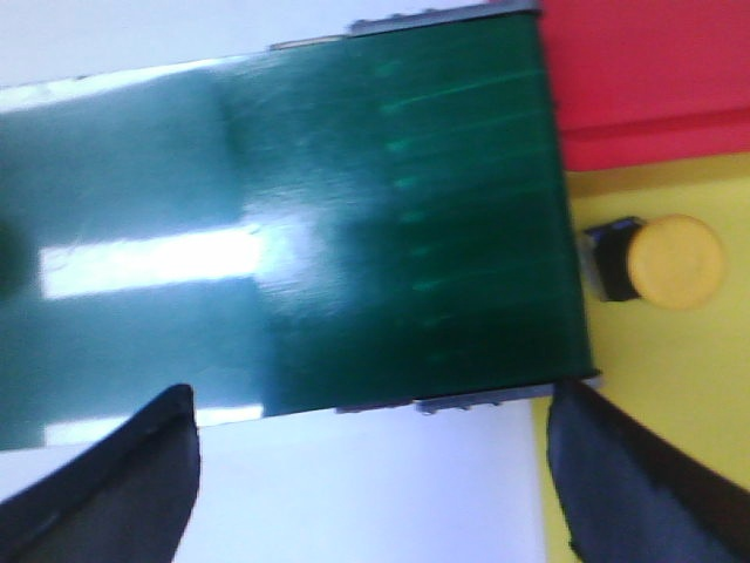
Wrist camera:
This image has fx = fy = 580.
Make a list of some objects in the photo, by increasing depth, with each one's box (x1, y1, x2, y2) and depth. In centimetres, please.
1. dark green tray: [0, 13, 592, 448], 23.5 cm
2. red box: [541, 0, 750, 170], 30.4 cm
3. yellow board: [534, 154, 750, 563], 31.1 cm

